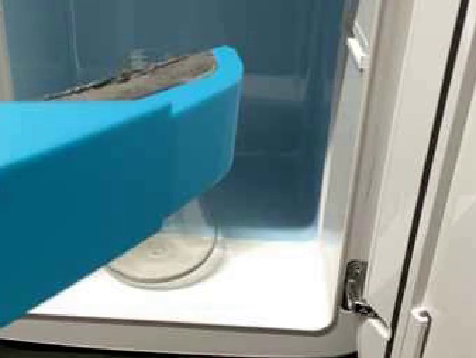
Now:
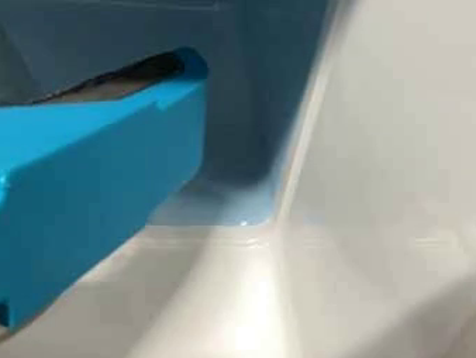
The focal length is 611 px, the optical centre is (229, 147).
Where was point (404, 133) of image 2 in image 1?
[341, 167]
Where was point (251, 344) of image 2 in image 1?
[301, 281]
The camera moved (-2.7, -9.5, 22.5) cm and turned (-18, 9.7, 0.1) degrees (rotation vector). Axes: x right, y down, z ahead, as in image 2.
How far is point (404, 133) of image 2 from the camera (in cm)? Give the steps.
Same point in image 1: (341, 167)
Lens distortion: small
Corrected for the turn = (341, 167) rotated by (18, -9.7, -0.1) degrees = (238, -29)
Parallax in x = 238 − 404 = -166 px
Pixels from centre = 238 − 229 = 9 px
Depth = (focal length × move right − pixels from centre × move ahead) / parallax = (611 × (-2.7) − 9 × 22.5) / (-166) = (-1649.7 − 202.5) / (-166) = -1852.2 / (-166) = 11.2 cm
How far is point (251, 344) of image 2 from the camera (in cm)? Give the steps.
Same point in image 1: (301, 281)
Lens distortion: small
Corrected for the turn = (301, 281) rotated by (18, -9.7, -0.1) degrees = (196, 86)
Parallax in y = 86 − 344 = -258 px
Pixels from centre = 86 − 147 = -61 px
Depth = (focal length × move down − pixels from centre × move ahead) / parallax = (611 × (-9.5) − (-61) × 22.5) / (-258) = (-5804.5 − (-1372.5)) / (-258) = -4432 / (-258) = 17.2 cm
